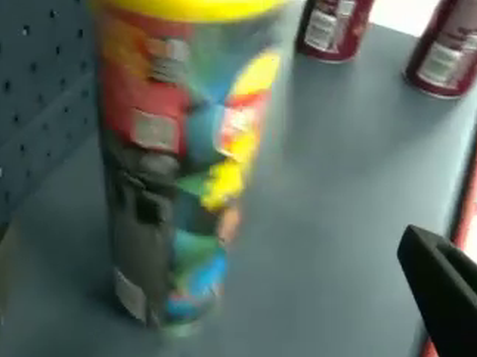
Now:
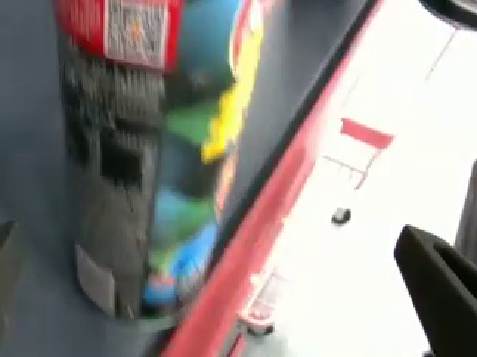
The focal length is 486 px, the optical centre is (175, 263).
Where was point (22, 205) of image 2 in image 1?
out of view
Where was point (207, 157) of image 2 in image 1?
moved
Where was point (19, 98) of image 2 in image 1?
hidden
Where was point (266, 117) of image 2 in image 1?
hidden
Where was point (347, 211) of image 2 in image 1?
hidden
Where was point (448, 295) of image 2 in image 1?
on the gripper
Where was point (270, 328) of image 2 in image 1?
out of view
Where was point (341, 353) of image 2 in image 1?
out of view
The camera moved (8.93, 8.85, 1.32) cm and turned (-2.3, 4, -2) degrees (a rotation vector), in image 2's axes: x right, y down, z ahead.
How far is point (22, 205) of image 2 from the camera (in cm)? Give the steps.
In image 1: out of view, so can't triangulate
Estimated depth: about 27.4 cm
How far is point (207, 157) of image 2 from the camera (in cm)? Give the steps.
In image 1: it moved, so can't triangulate
Estimated depth: about 16.1 cm
